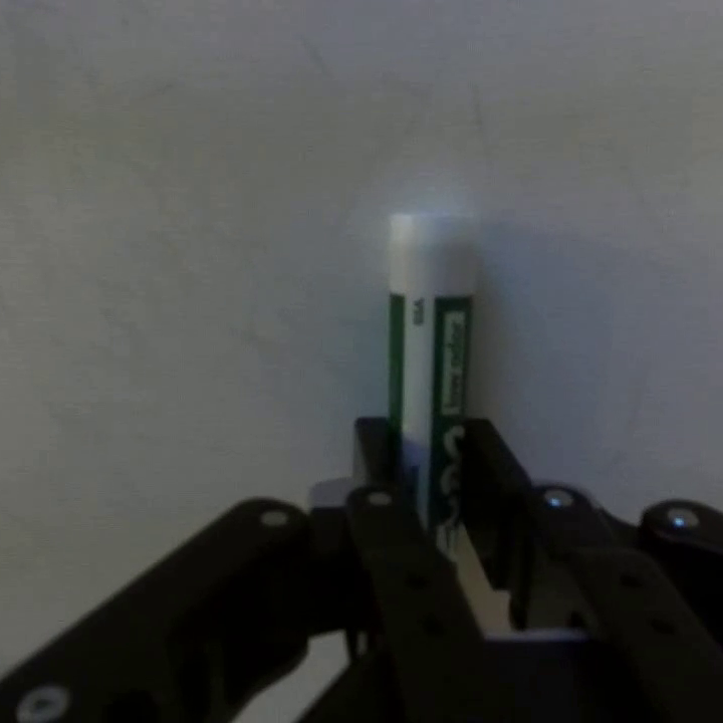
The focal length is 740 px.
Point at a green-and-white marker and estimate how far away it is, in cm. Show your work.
Position in the image: (431, 239)
Endpoints: (390, 382), (465, 384)
Apparent span = sqrt((465 - 390)**2 + (384 - 382)**2) = 75 px
Real span ~ 1.6 cm
Distance = focal length * real span / apparent span = 740 * 1.6 / 75 = 15.8 cm
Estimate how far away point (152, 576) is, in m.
0.105
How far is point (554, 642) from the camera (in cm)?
9.6
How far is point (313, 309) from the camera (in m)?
0.170
